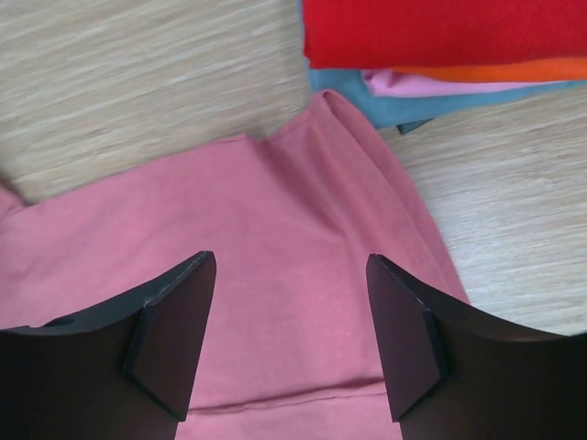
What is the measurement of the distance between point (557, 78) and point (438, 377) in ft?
0.605

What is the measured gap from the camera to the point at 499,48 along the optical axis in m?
0.158

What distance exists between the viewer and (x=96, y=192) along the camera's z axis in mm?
325

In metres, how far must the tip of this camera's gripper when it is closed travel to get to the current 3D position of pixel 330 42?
0.108

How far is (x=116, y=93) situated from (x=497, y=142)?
1.040ft

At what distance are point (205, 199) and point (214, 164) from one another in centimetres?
3.0

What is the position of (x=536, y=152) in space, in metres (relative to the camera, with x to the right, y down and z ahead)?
(0.175, -0.049, 0.258)

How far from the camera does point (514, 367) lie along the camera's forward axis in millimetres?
51

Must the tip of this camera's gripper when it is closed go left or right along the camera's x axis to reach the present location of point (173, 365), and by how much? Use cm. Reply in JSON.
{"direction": "left", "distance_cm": 3.2}

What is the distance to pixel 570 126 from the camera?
0.253 meters

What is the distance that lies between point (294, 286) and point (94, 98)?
245 millimetres

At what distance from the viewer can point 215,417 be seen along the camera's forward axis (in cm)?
32.1

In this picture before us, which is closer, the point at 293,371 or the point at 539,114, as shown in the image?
the point at 539,114

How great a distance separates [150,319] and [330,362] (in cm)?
24.2

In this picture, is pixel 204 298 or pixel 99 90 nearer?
pixel 204 298

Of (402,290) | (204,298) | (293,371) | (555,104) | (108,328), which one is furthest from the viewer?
(293,371)

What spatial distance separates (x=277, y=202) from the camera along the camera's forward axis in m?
0.295

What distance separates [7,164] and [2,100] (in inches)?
2.39

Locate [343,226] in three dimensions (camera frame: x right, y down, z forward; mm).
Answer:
(39, 6, 286)

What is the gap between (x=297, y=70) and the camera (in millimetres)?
283

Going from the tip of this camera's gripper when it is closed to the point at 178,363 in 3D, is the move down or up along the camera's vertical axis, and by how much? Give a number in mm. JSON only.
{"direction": "down", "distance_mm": 25}

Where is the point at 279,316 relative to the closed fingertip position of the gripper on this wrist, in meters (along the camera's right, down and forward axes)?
(-0.010, 0.064, 0.154)

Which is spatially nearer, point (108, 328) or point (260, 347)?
point (108, 328)

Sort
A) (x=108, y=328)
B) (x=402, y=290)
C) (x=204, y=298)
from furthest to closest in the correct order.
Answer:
(x=204, y=298) → (x=402, y=290) → (x=108, y=328)

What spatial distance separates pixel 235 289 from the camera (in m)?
0.309

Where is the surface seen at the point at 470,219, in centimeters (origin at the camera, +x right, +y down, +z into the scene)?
(13.3, 0.0, 27.0)

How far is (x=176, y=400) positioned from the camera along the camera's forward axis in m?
0.105
